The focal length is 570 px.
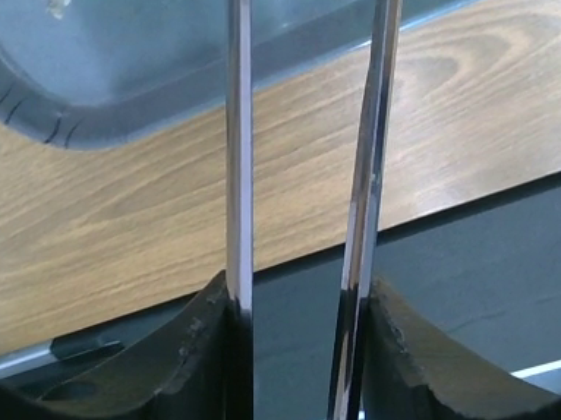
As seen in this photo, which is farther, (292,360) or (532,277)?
(292,360)

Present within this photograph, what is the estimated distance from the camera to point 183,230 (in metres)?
0.277

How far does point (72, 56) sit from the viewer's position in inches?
8.82

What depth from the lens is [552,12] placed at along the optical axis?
21.1 cm

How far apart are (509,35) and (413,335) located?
163mm

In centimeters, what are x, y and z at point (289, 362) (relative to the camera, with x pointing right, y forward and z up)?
(0.5, 32.6, -8.7)

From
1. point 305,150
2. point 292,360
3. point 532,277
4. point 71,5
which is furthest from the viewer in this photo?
point 292,360

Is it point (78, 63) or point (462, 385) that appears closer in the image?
point (462, 385)

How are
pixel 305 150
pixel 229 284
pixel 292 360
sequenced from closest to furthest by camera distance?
pixel 229 284 → pixel 305 150 → pixel 292 360

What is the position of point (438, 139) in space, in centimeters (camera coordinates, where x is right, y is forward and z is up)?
(6.8, 24.4, 3.0)

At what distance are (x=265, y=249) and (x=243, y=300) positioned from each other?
15.7 cm

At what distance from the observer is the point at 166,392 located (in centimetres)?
7.3

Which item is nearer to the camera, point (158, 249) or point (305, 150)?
point (305, 150)

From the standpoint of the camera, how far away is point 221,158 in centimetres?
25.3

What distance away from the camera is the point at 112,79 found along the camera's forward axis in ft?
0.751

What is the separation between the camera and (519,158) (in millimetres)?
248

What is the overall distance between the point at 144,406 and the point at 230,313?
53 mm

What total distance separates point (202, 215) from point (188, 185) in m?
0.018

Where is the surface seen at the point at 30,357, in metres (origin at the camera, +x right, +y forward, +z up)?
(-0.145, 0.337, -0.086)

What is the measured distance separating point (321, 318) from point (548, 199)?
0.421ft

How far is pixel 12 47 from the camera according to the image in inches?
8.77

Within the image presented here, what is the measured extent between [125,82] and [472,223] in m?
0.167

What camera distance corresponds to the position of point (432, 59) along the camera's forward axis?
223 millimetres
